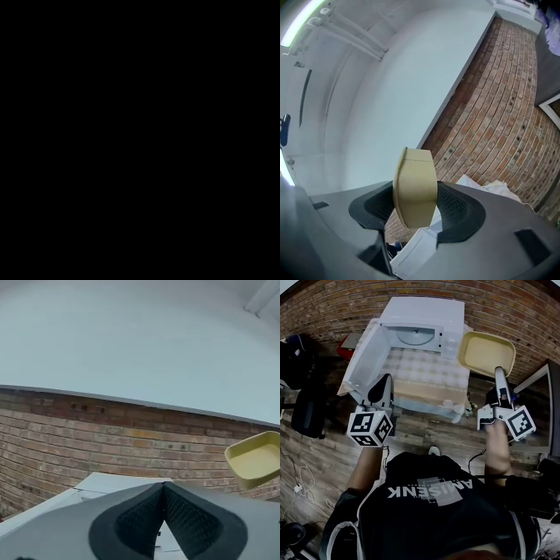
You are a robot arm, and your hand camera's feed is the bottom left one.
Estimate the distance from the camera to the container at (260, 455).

0.252 m

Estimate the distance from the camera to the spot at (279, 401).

0.773 m

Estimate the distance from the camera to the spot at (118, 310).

0.825 m

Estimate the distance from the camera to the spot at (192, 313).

0.861 m

